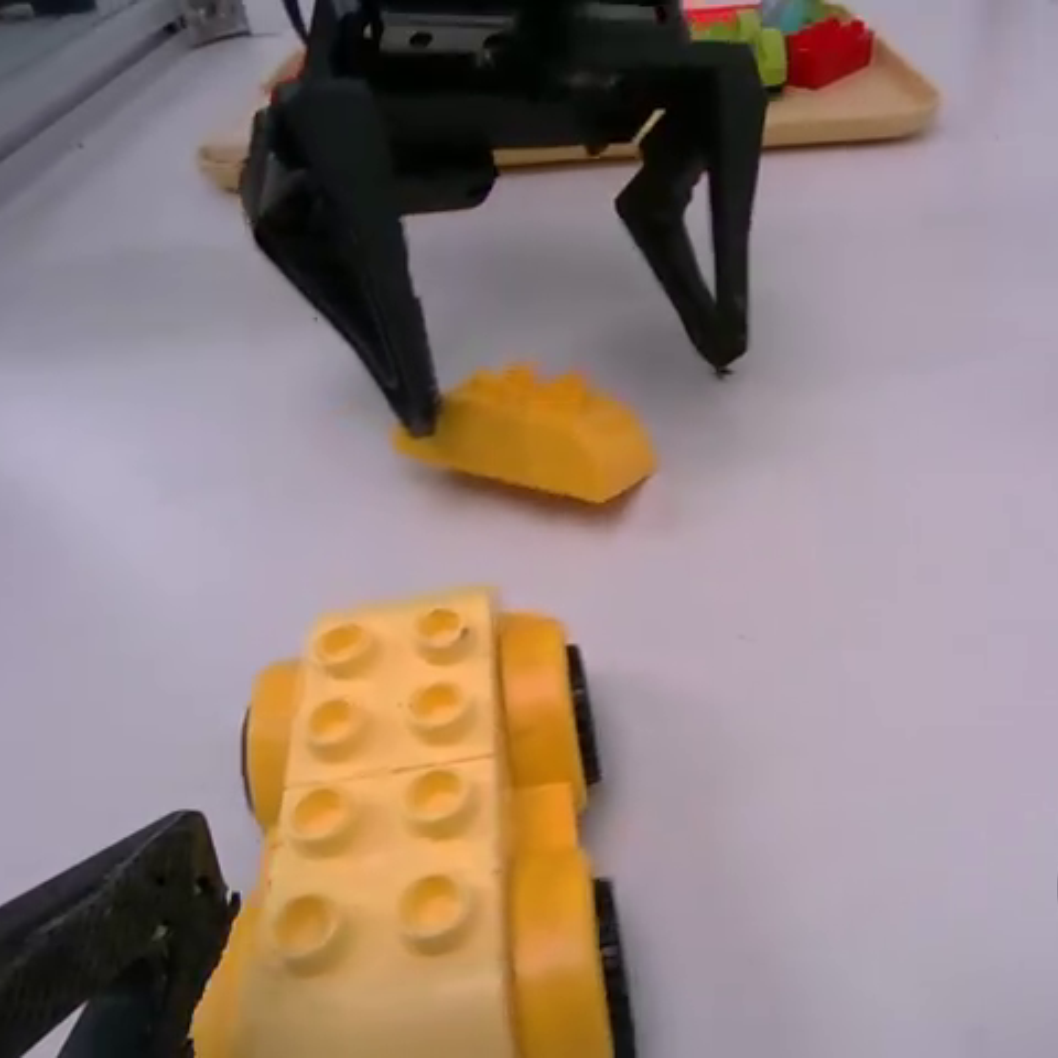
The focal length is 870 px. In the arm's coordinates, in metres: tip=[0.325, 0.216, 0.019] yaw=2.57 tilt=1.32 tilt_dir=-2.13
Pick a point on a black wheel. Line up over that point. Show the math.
Black wheel: at (613, 957)
Spot straight below the gripper: (656, 993)
Offset right in the image: about -0.006 m
Offset up in the image: about 0.003 m
Image right, in the arm's axes = (cos(yaw), sin(yaw)) = (cos(2.57), sin(2.57)) = (-0.841, 0.541)
Image up, in the arm's axes = (-sin(yaw), cos(yaw)) = (-0.541, -0.841)
Move = offset right * image right + offset up * image up = -0.006 * (-0.841, 0.541) + 0.003 * (-0.541, -0.841) = (0.003, -0.006) m
New position = tip + move = (0.325, 0.216) + (0.003, -0.006) = (0.328, 0.210) m
Length of the move = sqrt(0.003^2 + (-0.006)^2) = 0.007 m
Lined up before moving (within 0.02 m)? 0.007 < 0.02, so yes
